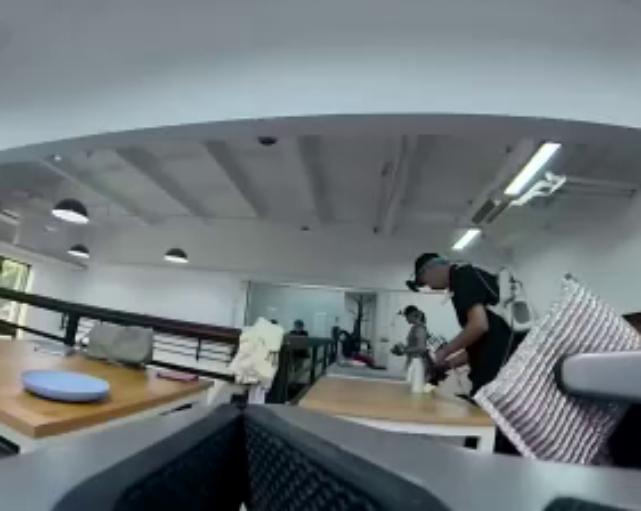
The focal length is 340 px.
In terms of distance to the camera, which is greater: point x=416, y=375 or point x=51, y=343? point x=416, y=375
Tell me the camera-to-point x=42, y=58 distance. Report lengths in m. 2.20 meters
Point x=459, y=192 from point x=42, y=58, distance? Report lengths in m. 5.61 meters
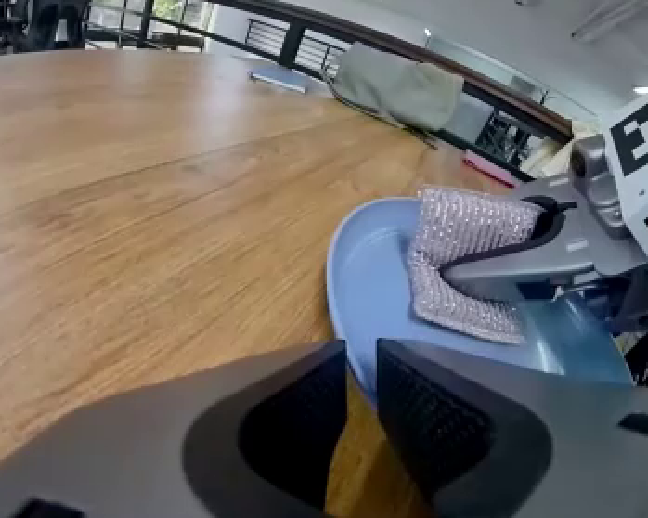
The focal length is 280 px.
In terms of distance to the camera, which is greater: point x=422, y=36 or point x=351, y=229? point x=422, y=36
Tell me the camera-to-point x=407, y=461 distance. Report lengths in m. 0.09 meters
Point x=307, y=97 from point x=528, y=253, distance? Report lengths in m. 0.60 meters
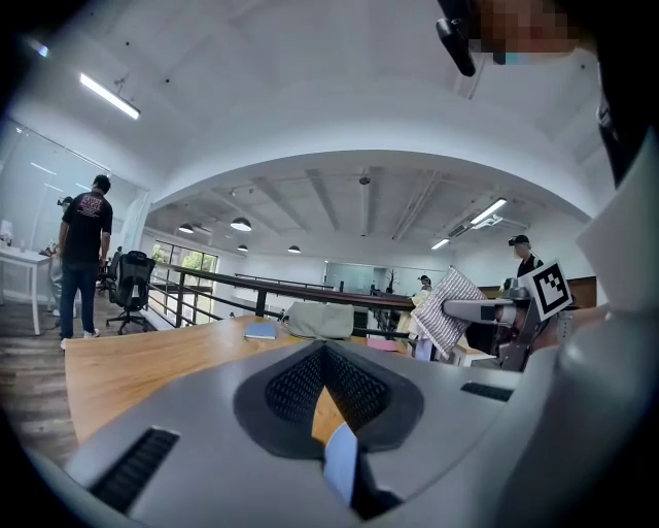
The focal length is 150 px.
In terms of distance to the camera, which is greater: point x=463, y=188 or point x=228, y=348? point x=463, y=188
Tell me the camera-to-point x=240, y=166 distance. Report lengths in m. 1.36 meters
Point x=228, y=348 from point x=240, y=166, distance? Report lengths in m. 1.70 meters
